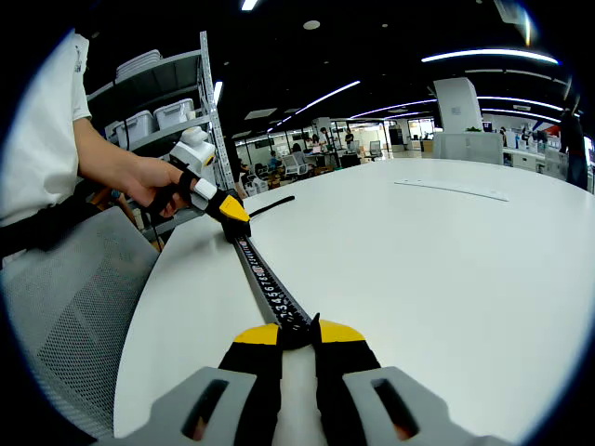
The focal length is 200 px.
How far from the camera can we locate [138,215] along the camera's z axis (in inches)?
39.90

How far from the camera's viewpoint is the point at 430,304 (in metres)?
0.113

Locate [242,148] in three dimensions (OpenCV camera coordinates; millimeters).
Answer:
(-1735, -2415, 5285)

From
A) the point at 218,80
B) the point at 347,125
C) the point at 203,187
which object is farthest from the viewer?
the point at 347,125

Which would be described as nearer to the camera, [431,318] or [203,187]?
[431,318]

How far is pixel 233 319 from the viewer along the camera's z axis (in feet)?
0.488

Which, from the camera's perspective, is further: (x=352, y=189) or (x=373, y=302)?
(x=352, y=189)

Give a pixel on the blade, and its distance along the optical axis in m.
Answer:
[265,283], 0.167 m

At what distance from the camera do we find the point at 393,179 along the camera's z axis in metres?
0.496

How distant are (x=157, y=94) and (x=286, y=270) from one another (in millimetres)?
1879

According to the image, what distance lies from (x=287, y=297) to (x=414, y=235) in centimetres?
16.5

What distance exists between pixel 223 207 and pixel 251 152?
5691 mm

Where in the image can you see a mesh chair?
[65, 317]

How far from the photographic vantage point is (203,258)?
285mm

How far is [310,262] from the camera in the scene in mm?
210

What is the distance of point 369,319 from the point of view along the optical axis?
12.1 centimetres

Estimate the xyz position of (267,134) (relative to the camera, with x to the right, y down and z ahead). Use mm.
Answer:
(-996, -2832, 5285)

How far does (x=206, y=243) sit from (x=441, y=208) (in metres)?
0.418

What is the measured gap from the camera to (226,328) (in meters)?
0.140
